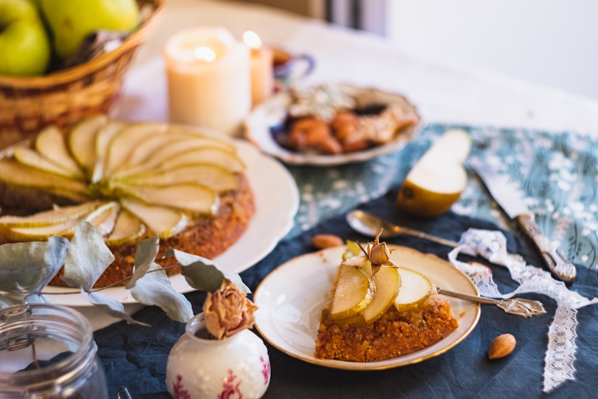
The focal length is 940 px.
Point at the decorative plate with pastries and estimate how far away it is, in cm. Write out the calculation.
Pixel: (332, 124)
Endpoints: (244, 128), (421, 121)
Apparent size = sqrt((421 - 244)**2 + (128 - 121)**2) = 177 px
Actual size ~ 16.5 cm
Distance = focal length * actual size / apparent size = 940 * 16.5 / 177 = 87.6 cm
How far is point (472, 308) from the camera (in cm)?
63.7
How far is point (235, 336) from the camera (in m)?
0.587
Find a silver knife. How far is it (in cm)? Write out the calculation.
Pixel: (522, 218)
Endpoints: (472, 157), (571, 281)
Apparent size = sqrt((571 - 472)**2 + (281 - 157)**2) = 159 px
Actual size ~ 13.0 cm
Distance = focal length * actual size / apparent size = 940 * 13.0 / 159 = 76.9 cm
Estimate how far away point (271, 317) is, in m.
0.647
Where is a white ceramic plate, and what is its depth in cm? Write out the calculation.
Pixel: (256, 233)
Endpoints: (58, 303), (295, 186)
Apparent size = sqrt((295 - 58)**2 + (303 - 186)**2) = 264 px
Actual size ~ 21.5 cm
Distance = focal length * actual size / apparent size = 940 * 21.5 / 264 = 76.6 cm
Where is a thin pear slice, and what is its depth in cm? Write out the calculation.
Pixel: (189, 159)
Endpoints: (113, 174), (238, 157)
Apparent size = sqrt((238 - 113)**2 + (174 - 157)**2) = 126 px
Actual size ~ 10.5 cm
Distance = focal length * actual size / apparent size = 940 * 10.5 / 126 = 78.3 cm
